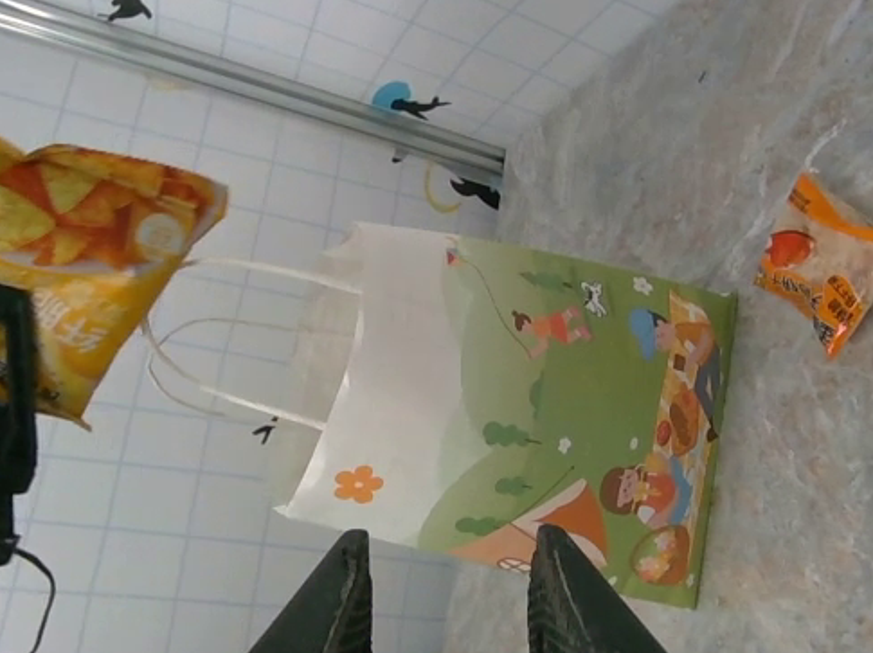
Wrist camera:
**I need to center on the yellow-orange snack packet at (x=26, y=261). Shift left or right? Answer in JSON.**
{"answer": "left"}

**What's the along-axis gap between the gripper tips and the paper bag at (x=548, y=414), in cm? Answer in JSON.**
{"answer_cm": 24.4}

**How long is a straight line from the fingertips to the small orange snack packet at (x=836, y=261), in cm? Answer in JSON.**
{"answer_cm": 36.1}

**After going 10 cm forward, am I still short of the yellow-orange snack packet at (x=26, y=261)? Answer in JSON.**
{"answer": true}

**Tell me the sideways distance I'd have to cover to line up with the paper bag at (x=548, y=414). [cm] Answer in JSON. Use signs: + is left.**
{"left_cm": -5.4}

